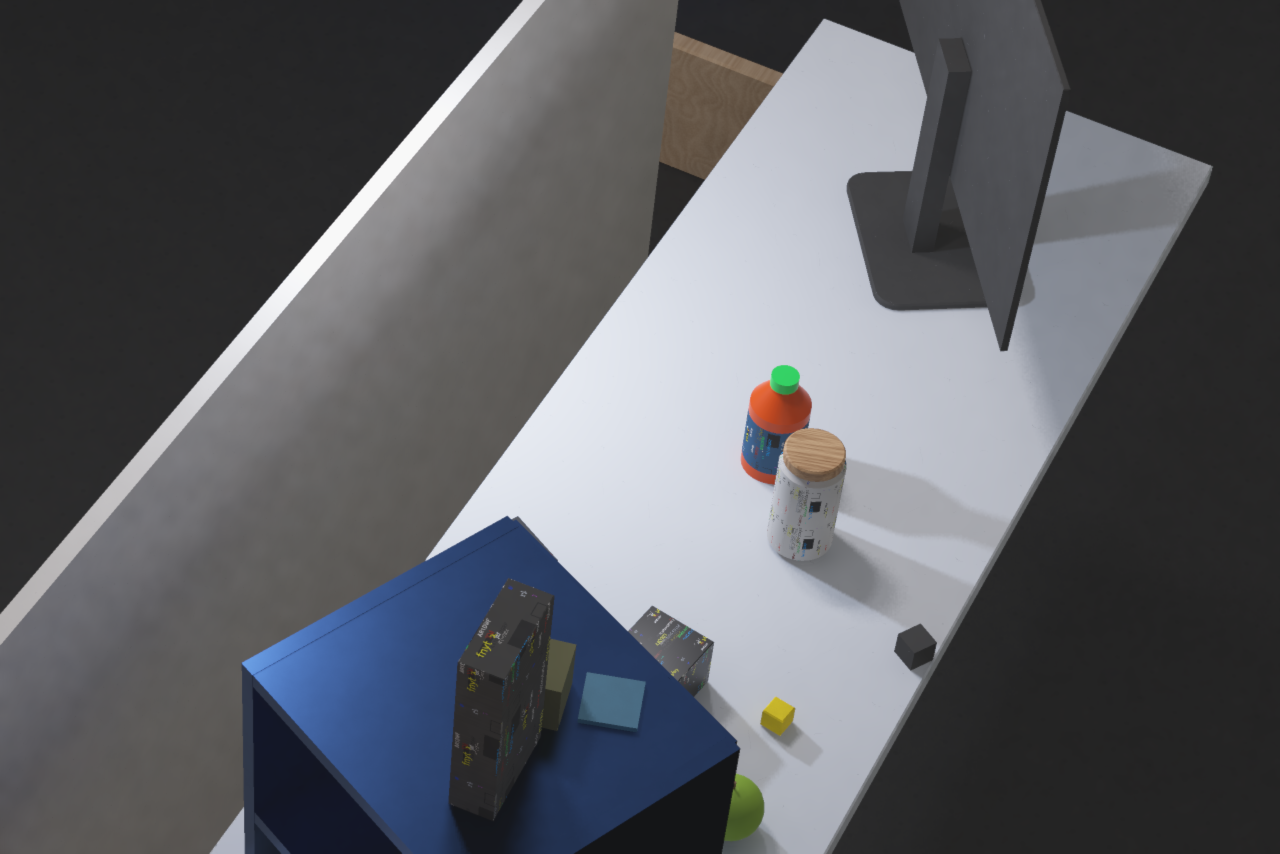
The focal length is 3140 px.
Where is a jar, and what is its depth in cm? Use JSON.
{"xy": [807, 494], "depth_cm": 316.9}
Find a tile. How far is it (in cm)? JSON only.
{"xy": [611, 702], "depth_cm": 259.4}
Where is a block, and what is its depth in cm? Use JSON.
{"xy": [915, 647], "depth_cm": 315.0}
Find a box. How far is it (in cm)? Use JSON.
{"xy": [500, 698], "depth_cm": 239.4}
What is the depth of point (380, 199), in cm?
326.3
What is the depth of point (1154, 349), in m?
4.816
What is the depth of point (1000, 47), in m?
3.257
